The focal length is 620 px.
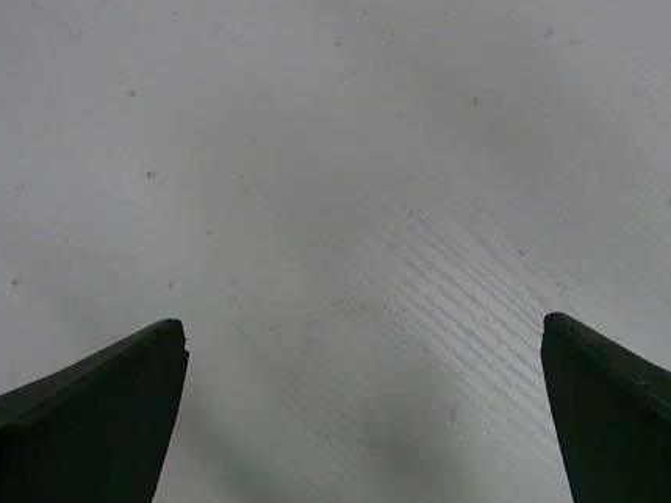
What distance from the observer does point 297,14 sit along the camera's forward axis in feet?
0.835

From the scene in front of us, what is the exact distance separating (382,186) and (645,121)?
110 millimetres

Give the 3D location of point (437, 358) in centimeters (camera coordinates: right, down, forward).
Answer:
(3.7, 3.9, 22.5)

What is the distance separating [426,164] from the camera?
23.9 centimetres

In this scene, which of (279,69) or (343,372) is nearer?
(343,372)

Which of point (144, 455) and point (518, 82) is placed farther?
point (518, 82)

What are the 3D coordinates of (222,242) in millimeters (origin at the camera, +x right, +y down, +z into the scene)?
(-42, -3, 237)

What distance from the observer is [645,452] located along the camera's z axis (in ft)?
0.280

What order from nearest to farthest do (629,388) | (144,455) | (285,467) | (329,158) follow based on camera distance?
(629,388) → (144,455) → (285,467) → (329,158)

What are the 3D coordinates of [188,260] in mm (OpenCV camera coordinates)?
(-55, 3, 237)

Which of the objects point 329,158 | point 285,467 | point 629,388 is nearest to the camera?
point 629,388

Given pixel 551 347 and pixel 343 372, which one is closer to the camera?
pixel 551 347

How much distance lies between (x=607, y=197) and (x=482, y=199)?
4.9 centimetres

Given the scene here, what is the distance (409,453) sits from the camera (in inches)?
8.62

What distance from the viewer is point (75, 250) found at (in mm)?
239

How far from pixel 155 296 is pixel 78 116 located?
7.9 cm

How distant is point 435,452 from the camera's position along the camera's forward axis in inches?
8.60

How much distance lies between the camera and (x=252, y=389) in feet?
0.742

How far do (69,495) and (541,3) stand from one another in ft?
0.799

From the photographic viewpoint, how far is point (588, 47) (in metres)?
0.246

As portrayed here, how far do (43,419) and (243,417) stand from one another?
137mm

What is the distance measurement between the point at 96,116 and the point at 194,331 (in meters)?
0.095

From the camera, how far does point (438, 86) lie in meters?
0.246
